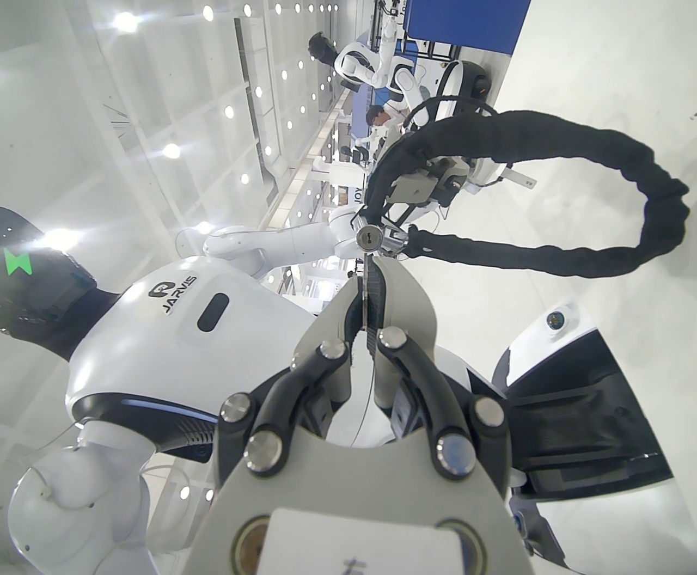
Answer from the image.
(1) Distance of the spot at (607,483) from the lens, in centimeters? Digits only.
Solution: 54.2
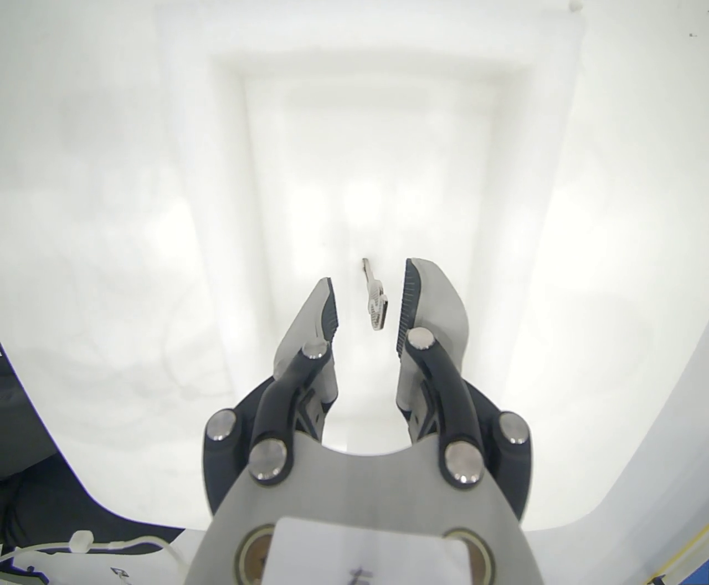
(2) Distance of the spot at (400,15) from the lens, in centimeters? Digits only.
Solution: 11.8
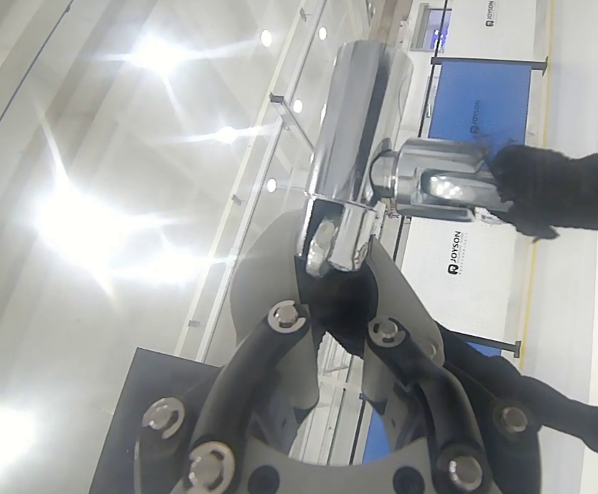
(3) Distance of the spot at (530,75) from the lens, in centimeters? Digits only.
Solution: 309.6
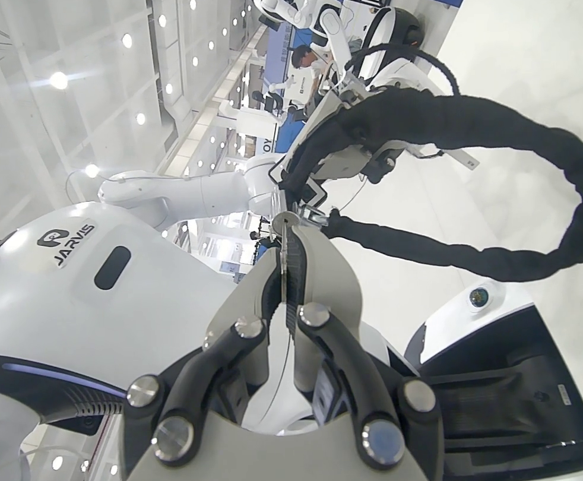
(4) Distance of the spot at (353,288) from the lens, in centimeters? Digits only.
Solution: 10.0
